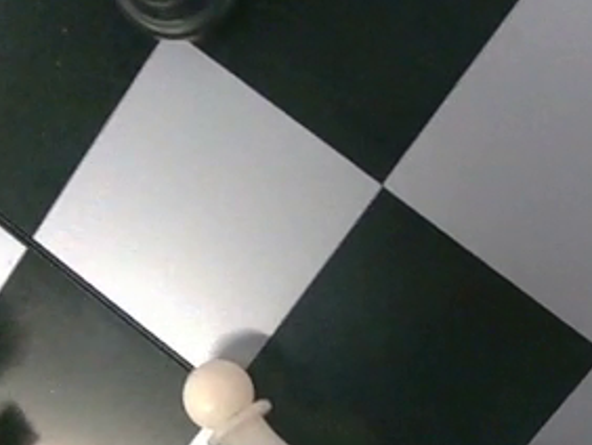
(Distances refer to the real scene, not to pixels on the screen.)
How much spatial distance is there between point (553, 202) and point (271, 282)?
0.110 feet

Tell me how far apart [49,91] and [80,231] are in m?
0.02

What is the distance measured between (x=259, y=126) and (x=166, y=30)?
0.59 inches

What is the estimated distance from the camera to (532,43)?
9.0cm

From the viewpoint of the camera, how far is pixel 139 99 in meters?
0.10

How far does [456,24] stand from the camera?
9.2 cm

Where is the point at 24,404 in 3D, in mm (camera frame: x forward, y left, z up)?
(106, 35, -23)

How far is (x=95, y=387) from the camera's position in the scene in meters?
0.10

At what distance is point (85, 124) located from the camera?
10.1 centimetres

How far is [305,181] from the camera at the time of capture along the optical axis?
0.316 feet

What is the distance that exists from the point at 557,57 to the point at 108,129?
5.3 centimetres

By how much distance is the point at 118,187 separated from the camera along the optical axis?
0.10 meters

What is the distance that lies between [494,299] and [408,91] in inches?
1.00

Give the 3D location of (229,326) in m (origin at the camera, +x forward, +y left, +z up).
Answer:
(0.099, 0.008, -0.013)

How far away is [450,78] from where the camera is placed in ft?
0.30

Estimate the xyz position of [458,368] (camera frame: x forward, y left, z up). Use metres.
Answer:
(0.094, -0.019, -0.017)

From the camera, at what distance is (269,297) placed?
0.322 ft
